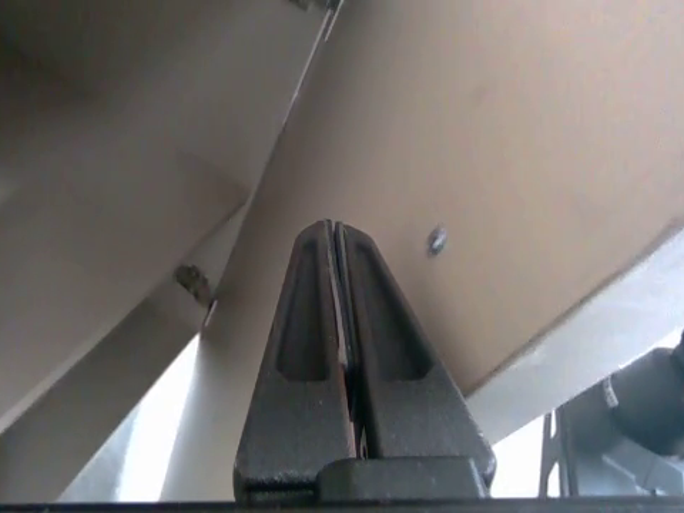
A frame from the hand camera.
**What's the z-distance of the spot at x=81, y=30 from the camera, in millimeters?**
437 mm.

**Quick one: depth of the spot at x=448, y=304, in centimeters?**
12.9 cm.

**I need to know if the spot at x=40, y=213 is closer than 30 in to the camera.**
Yes.

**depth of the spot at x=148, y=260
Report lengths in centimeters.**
36.4 cm.

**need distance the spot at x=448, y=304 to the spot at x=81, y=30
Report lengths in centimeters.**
48.3 cm.

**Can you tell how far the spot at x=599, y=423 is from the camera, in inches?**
16.1 in.

